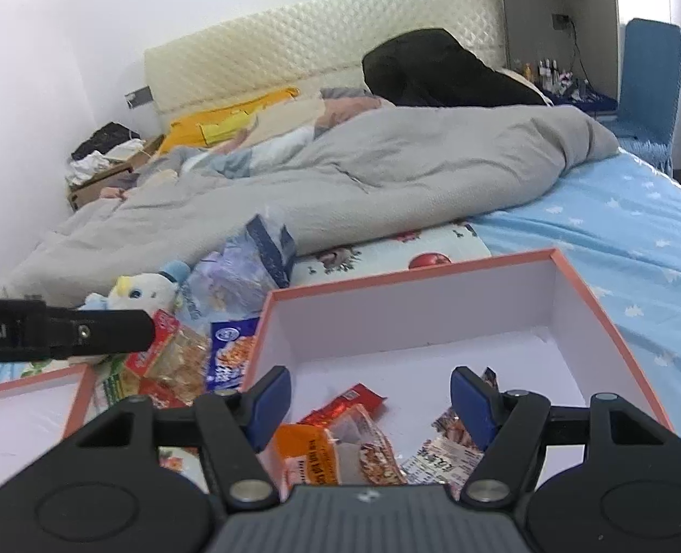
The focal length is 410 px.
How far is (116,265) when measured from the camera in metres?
0.719

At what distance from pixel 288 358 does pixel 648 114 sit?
1753 mm

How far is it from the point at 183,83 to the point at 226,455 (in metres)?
2.123

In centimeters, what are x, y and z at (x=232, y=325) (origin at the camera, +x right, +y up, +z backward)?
(-14.6, -6.5, -52.9)

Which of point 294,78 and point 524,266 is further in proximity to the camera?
point 294,78

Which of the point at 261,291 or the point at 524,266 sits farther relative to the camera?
the point at 261,291

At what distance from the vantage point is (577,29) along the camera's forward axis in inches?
59.17

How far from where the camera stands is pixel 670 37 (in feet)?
3.134

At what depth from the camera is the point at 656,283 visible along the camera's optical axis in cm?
45.4

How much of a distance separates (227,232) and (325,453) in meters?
0.462

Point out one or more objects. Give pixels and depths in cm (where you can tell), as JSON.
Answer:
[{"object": "box lid", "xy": [21, 431]}, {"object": "red packet", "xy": [348, 404]}, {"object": "pale printed packet", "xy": [441, 461], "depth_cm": 35.4}, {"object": "orange snack packet", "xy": [310, 459], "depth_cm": 35.3}, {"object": "blue packet", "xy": [228, 355], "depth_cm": 50.9}]

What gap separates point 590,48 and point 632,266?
168.0cm

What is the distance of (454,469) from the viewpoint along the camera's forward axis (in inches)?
13.37

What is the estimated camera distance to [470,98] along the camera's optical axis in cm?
103.1

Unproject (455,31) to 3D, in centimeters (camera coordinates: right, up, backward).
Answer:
(54.1, 119.9, -165.3)

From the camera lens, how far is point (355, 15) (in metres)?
1.629

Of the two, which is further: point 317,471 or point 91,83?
point 91,83

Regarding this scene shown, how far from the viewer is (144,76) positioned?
1818 millimetres
